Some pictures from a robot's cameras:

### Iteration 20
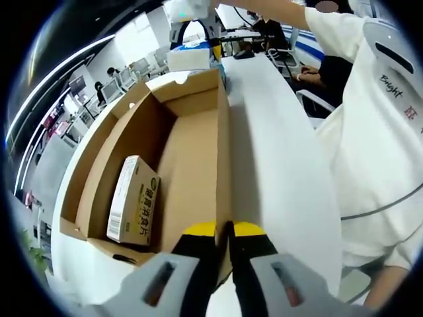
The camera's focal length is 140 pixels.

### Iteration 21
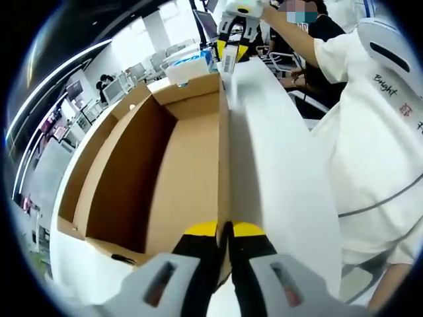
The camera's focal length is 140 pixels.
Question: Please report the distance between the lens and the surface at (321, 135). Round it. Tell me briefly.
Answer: About 0.21 meters.

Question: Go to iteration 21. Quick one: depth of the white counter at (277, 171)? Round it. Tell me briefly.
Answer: 0.19 meters, roughly.

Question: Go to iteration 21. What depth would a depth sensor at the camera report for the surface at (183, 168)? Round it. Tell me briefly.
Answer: Maybe 0.22 meters.

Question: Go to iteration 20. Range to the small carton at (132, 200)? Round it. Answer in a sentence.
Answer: The depth is 0.15 meters.

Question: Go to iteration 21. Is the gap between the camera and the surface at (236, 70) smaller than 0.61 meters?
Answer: yes

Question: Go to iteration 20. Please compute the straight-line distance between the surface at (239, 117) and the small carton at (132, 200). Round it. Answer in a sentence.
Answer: I'd say 0.24 meters.

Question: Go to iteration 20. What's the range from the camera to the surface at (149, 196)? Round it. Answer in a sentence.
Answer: I'd estimate 0.18 meters.

